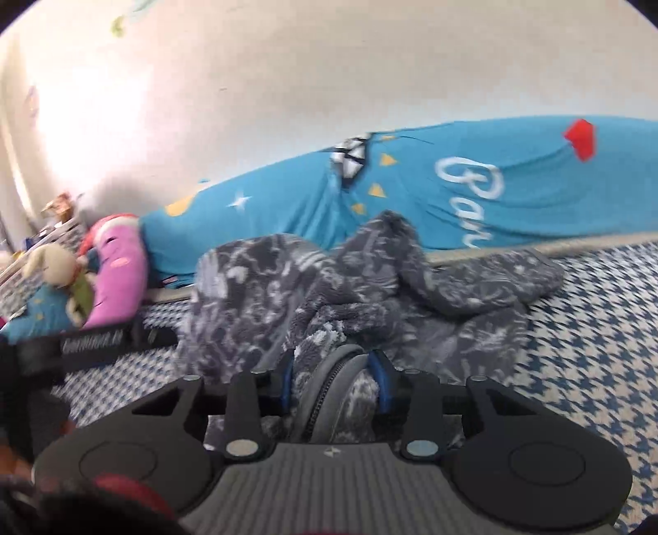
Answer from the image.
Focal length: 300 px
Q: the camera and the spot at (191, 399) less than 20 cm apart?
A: yep
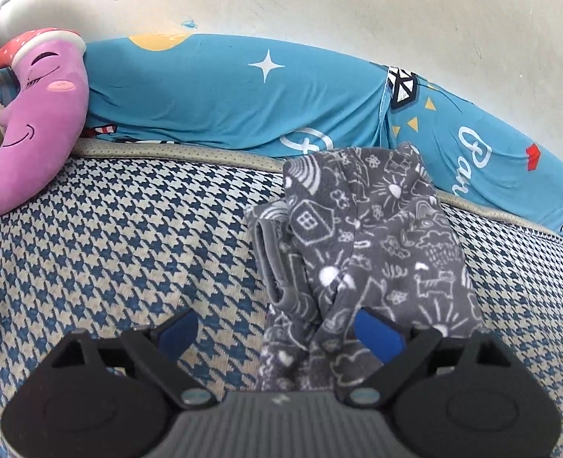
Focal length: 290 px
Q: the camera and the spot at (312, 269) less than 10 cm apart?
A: nope
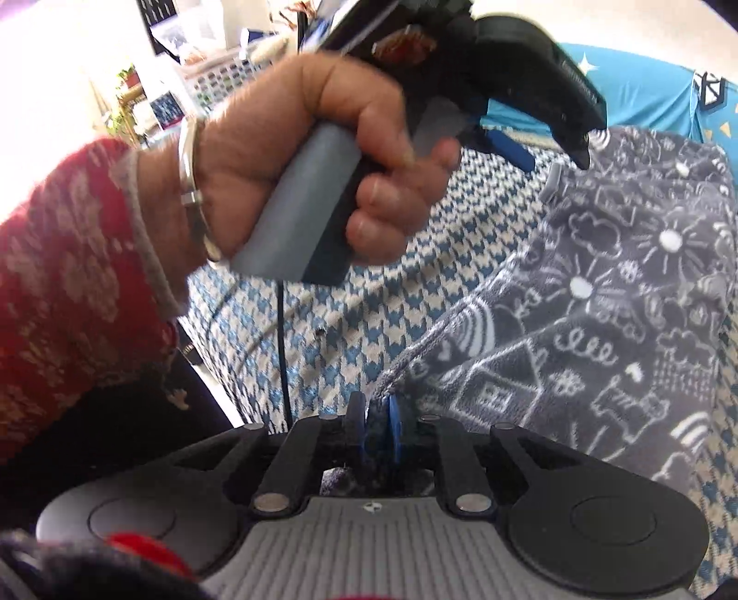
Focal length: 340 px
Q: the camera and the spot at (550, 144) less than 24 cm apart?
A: nope
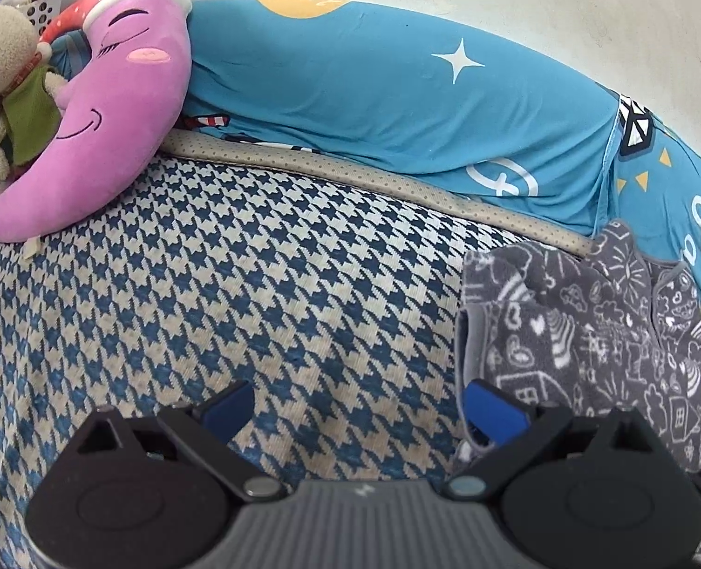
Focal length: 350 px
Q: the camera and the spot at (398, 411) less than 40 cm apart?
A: yep
